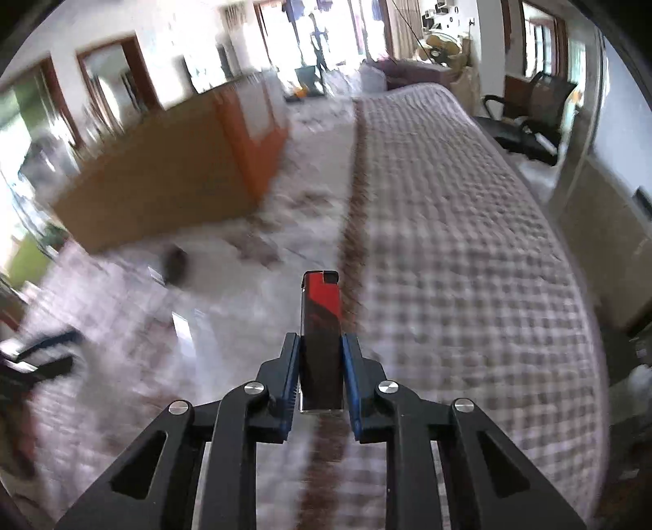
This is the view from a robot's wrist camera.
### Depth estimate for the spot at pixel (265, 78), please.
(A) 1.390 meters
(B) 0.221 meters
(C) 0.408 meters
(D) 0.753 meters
(B)

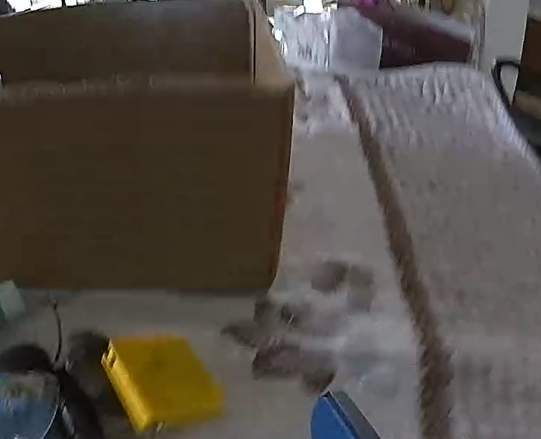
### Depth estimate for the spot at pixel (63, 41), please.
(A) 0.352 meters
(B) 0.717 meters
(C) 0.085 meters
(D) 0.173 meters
(A)

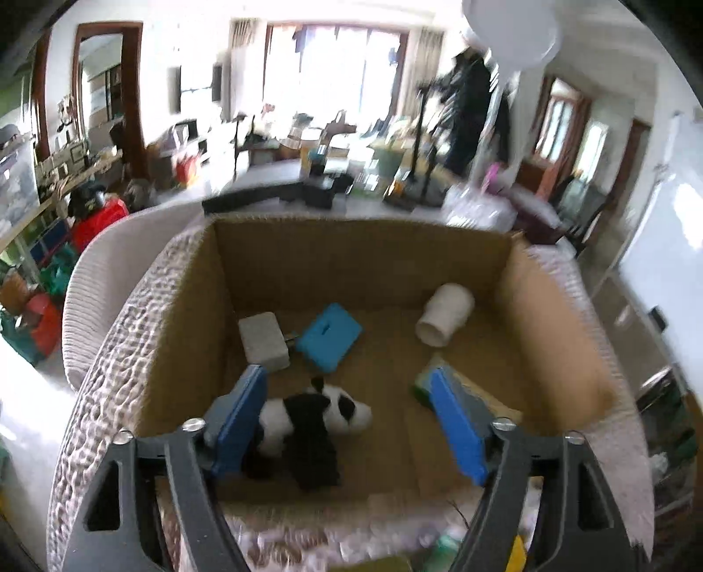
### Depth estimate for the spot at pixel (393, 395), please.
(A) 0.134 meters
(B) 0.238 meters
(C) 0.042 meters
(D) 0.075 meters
(B)

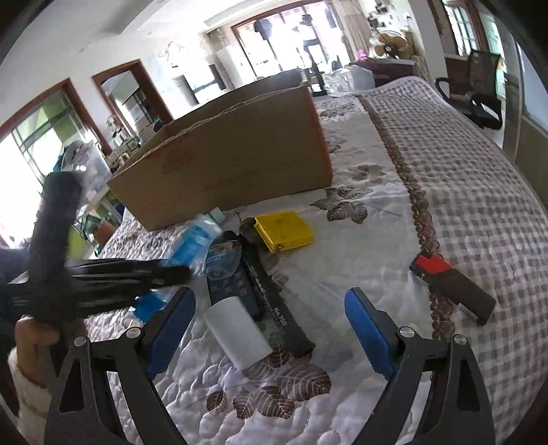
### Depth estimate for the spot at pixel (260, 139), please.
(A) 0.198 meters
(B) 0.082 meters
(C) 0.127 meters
(A)

